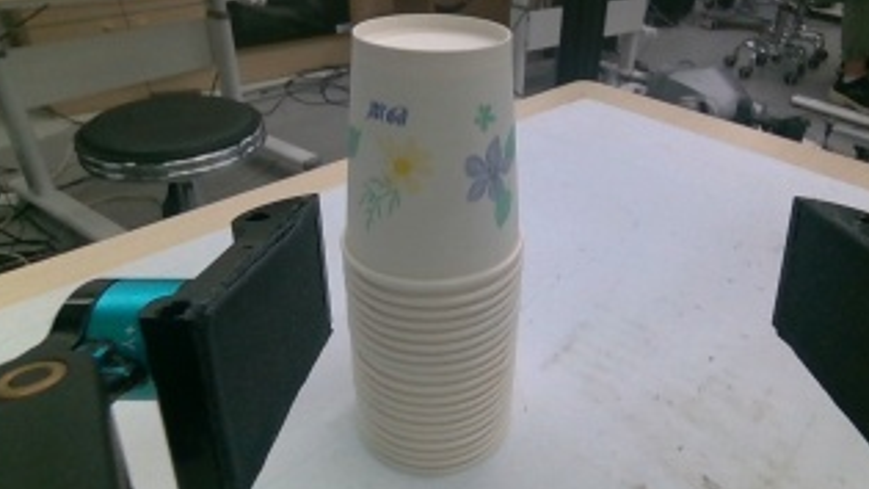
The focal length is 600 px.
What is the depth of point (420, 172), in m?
0.193
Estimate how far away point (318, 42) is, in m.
2.673
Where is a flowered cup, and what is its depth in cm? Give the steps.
Pixel: (431, 225)
Opposite edges: (431, 15), (431, 277)
Span in pixels = 277 − 15 = 262 px
True span ≈ 9.3 cm
Depth = focal length × true span / span in pixels = 600 × 9.3 / 262 = 21.3 cm
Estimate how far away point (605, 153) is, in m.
0.564
